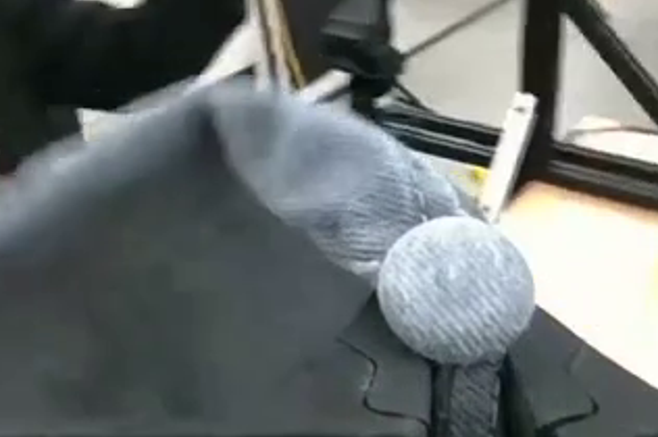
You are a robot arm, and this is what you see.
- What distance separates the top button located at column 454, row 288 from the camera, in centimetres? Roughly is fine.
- 8 centimetres.
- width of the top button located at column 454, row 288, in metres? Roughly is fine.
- 0.02 metres.
